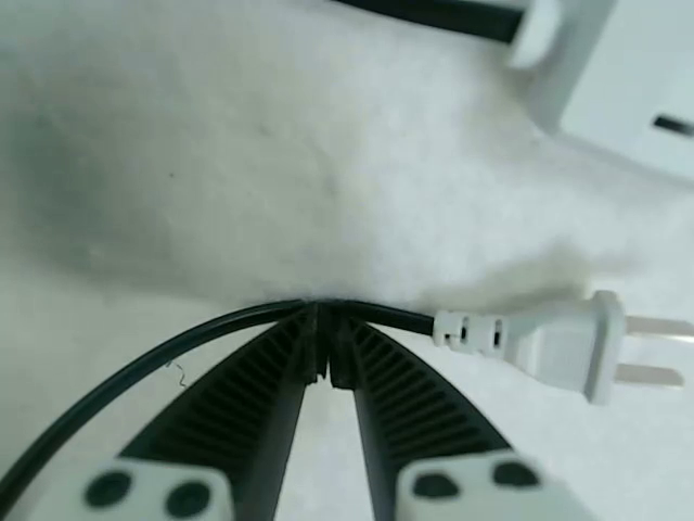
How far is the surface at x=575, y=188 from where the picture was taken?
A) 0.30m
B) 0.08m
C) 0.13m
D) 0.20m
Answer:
C) 0.13m
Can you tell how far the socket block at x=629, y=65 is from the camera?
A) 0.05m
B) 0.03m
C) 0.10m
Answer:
C) 0.10m
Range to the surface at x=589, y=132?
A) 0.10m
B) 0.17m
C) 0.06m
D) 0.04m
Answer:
A) 0.10m
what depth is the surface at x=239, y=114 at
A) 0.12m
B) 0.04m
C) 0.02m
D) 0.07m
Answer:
A) 0.12m
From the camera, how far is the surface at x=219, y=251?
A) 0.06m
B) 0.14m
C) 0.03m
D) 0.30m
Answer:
B) 0.14m
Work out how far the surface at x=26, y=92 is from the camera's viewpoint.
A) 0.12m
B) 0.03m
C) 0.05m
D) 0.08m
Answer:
A) 0.12m
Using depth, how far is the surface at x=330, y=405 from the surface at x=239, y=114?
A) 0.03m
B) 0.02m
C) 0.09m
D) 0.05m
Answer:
C) 0.09m
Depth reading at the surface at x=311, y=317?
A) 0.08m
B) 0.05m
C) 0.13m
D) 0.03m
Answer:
C) 0.13m
